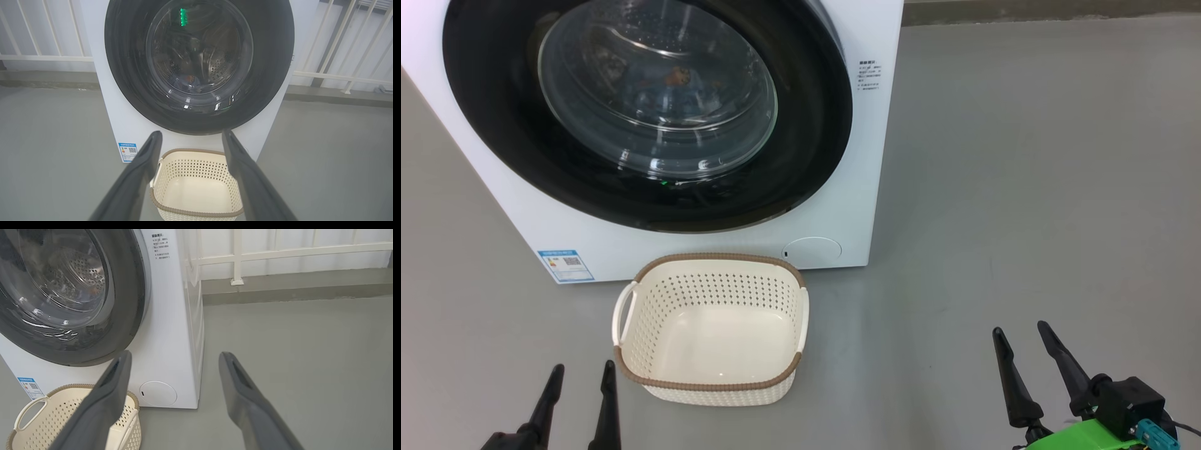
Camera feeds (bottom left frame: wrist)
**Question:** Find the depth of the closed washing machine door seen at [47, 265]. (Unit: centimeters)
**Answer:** About 45.6 cm from the camera.

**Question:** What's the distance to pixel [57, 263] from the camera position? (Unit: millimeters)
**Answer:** I'd estimate 451 mm.

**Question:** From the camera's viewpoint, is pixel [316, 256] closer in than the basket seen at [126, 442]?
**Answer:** Nope.

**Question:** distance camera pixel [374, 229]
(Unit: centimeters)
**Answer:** 111.9 cm or so.

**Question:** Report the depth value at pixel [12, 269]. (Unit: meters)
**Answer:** 0.463 m.

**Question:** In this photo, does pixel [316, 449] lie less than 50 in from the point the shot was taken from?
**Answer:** Yep.

